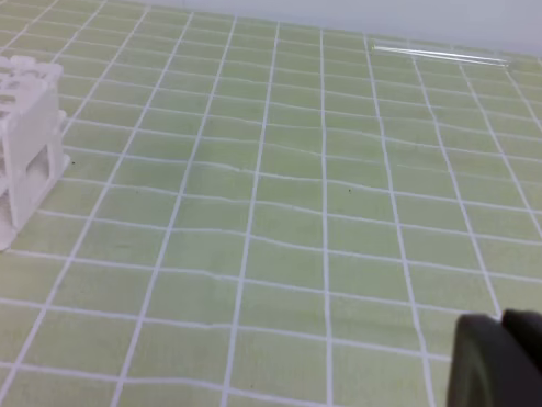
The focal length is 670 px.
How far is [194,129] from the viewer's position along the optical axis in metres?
0.511

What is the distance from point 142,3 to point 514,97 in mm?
406

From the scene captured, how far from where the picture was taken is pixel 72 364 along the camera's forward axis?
0.300m

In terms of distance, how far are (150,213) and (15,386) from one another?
14.9 cm

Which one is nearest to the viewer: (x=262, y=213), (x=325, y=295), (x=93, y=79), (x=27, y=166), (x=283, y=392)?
(x=283, y=392)

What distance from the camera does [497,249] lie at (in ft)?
1.408

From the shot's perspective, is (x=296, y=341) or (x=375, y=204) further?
(x=375, y=204)

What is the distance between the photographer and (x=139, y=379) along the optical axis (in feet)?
0.979

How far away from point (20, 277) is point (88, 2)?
0.471 meters

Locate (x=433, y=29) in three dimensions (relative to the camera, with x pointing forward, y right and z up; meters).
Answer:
(0.759, 0.180, 0.193)

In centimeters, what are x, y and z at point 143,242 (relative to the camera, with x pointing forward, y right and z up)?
(38.3, -7.4, -2.3)

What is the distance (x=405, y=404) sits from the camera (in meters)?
0.309

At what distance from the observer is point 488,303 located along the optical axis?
0.381 metres

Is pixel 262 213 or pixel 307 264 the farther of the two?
pixel 262 213

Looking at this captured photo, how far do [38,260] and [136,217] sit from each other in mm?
67

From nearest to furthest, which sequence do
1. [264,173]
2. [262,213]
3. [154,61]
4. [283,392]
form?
[283,392], [262,213], [264,173], [154,61]

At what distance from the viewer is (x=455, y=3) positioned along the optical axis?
0.743 meters

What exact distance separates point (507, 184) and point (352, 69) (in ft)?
0.717

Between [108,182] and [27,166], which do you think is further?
[108,182]

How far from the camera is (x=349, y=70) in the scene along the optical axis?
2.159 ft

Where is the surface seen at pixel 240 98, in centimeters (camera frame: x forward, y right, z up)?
(57.2, -2.6, 9.0)

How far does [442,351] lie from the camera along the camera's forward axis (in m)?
0.341

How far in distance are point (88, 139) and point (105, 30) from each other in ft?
0.764
